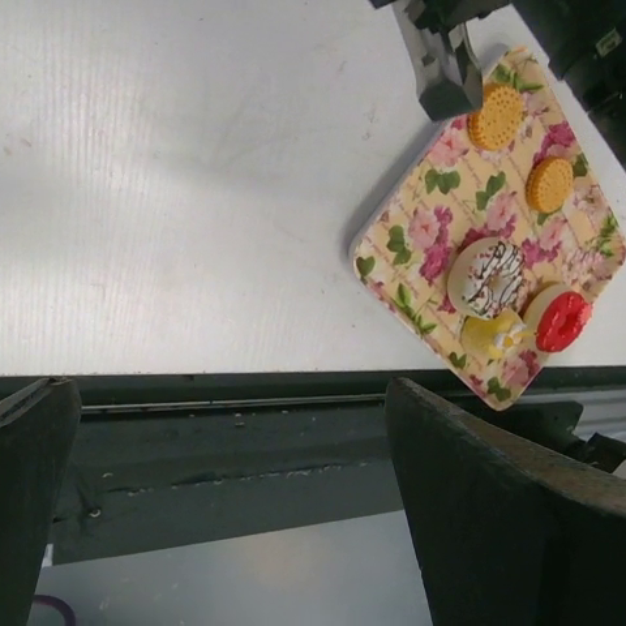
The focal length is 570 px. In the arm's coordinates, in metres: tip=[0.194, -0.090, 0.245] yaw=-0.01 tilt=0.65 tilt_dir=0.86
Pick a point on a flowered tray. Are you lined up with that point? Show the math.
Flowered tray: pixel (454, 205)
Going straight down, the gripper lands at: (64, 218)
Error right in the picture ≈ 0.308 m
Error up in the picture ≈ -0.016 m (as if seen from straight overhead; perspective puts the point's pixel above the landing spot)
Picture right, in the arm's axes = (cos(yaw), sin(yaw)) = (cos(-0.01), sin(-0.01)) = (1.000, -0.010)
Picture up, in the arm's axes = (-sin(yaw), cos(yaw)) = (0.010, 1.000)
Move = error right × picture right + error up × picture up = 0.308 × (1.000, -0.010) + (-0.016) × (0.010, 1.000) = (0.308, -0.019) m
Target = tip + move = (0.194, -0.090) + (0.308, -0.019) = (0.502, -0.109) m
Distance to move = √(0.308² + (-0.019)²) = 0.309 m
Lined up (within 0.02 m)? 0.309 ≥ 0.02, so no
